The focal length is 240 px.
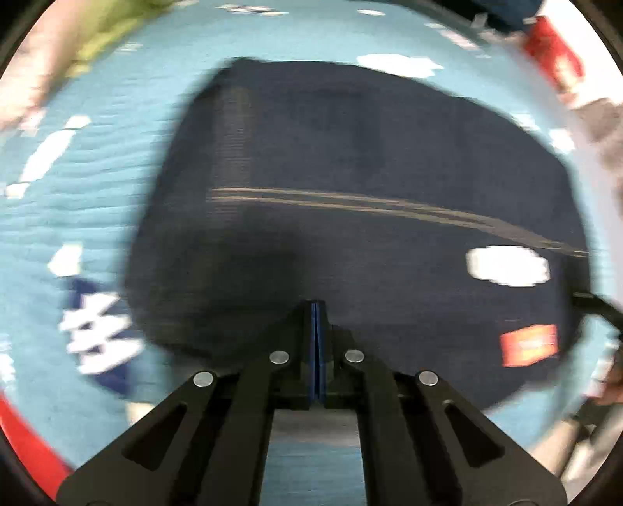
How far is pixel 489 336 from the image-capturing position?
0.148m

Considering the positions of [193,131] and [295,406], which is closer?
[295,406]

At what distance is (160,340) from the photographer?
0.123 meters

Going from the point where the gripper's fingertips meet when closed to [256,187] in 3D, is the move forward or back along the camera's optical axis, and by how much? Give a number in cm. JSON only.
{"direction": "forward", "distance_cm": 2.3}

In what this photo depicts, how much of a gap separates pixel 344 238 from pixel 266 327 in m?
0.073

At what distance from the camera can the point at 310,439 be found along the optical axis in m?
0.119

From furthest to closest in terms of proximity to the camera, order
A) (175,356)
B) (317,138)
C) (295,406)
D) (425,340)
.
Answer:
(317,138) > (425,340) > (175,356) > (295,406)

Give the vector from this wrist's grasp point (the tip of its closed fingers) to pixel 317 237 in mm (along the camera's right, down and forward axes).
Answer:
(4, -44, 19)

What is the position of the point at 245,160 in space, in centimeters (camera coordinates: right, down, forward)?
(-4.8, -6.6, 15.9)

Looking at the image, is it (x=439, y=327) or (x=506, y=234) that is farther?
(x=506, y=234)

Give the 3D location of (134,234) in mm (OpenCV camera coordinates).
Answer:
(-129, -12, 140)

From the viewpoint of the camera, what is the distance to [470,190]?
17.7cm

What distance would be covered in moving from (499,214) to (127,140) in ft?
1.213

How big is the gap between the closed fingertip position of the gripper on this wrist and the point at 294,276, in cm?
2.5

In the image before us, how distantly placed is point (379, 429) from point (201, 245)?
0.138 metres

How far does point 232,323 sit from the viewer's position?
0.429ft

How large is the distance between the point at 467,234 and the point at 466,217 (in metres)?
0.016

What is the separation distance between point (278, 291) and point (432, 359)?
0.384 ft

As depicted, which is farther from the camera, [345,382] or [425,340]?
[425,340]

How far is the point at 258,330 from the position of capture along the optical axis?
0.132m

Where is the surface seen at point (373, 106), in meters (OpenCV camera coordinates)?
(0.057, -0.134, 0.186)

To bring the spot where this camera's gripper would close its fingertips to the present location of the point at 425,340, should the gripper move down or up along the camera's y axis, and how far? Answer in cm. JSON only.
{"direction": "down", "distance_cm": 2.6}

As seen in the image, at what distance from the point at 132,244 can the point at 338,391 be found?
16.3cm

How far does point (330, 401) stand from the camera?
64 millimetres

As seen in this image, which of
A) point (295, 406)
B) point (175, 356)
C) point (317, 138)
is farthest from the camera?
point (317, 138)

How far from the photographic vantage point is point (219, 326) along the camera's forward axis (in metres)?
0.129

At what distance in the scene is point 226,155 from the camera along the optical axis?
15.9 cm
